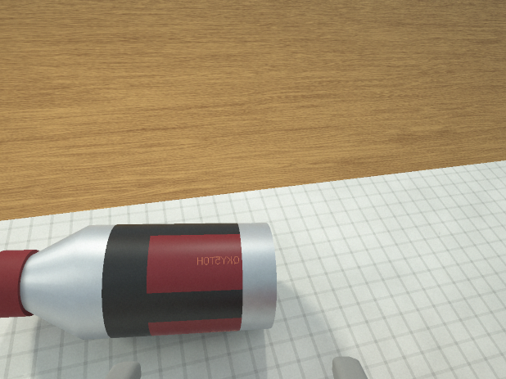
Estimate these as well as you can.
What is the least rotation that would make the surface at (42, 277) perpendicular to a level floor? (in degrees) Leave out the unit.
53
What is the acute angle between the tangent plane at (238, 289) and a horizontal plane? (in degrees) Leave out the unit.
43
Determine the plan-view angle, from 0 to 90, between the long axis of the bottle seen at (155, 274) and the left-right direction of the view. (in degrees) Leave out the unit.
5
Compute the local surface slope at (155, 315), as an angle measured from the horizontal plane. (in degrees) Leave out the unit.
67
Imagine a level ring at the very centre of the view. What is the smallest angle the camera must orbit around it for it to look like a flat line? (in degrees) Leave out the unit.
46
